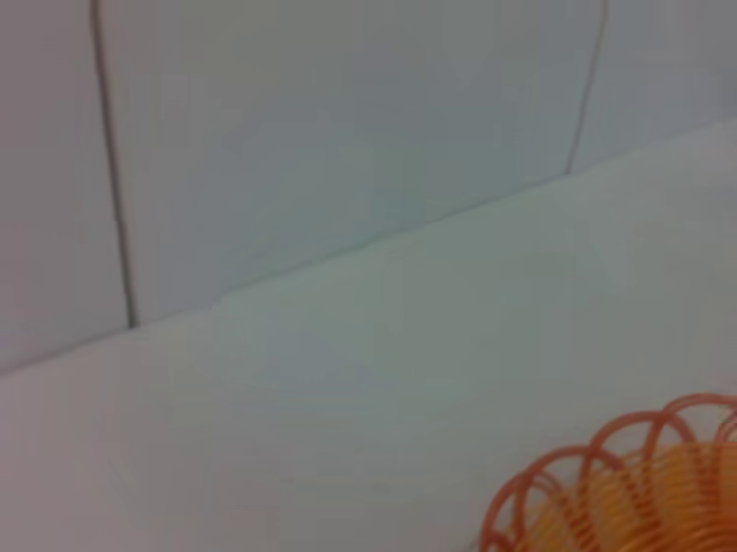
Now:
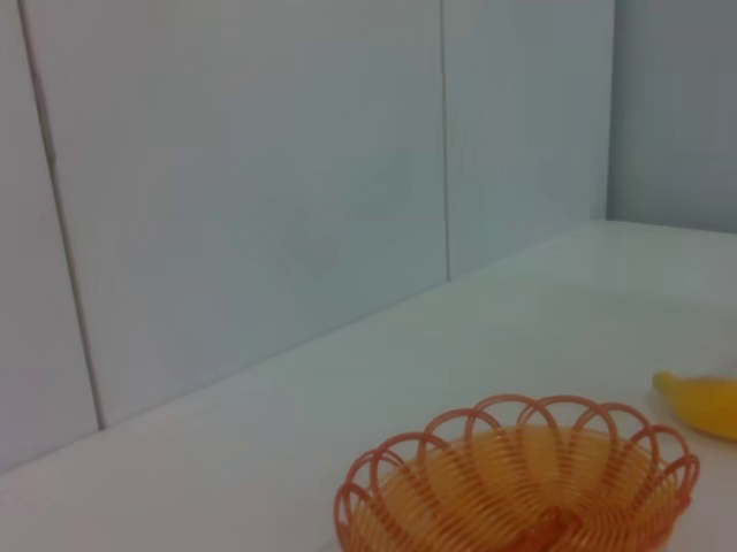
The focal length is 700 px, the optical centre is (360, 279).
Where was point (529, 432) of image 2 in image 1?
[729, 453]
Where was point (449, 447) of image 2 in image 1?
[622, 468]
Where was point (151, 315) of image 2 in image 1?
[206, 188]
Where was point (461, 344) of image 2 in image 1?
[591, 267]
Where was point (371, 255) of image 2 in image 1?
[487, 133]
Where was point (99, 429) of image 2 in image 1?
[130, 326]
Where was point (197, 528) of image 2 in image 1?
[247, 505]
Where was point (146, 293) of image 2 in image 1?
[202, 159]
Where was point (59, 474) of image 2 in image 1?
[75, 385]
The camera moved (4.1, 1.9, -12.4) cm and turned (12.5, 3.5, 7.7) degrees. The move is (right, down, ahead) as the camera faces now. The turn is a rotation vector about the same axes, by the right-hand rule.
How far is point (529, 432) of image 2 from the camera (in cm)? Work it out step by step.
Same point in image 1: (729, 453)
Lens distortion: small
Without the rotation = (729, 453) rotated by (-12.5, -3.5, -7.7) degrees = (732, 566)
Disparity in x = 732 - 529 = 203 px
Pixels from centre = 732 - 360 = 372 px
Depth = (focal length * move right - pixels from centre * move ahead) / disparity = (700 * 4.1 - 372 * (-12.4)) / 203 = (2870 - (-4612.8)) / 203 = 7482.8 / 203 = 36.9 cm
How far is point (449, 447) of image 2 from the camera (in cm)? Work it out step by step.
Same point in image 1: (622, 468)
Lens distortion: small
Without the rotation = (622, 468) rotated by (-12.5, -3.5, -7.7) degrees = (628, 600)
Disparity in x = 628 - 449 = 179 px
Pixels from centre = 628 - 360 = 268 px
Depth = (focal length * move right - pixels from centre * move ahead) / disparity = (700 * 4.1 - 268 * (-12.4)) / 179 = (2870 - (-3323.2)) / 179 = 6193.2 / 179 = 34.6 cm
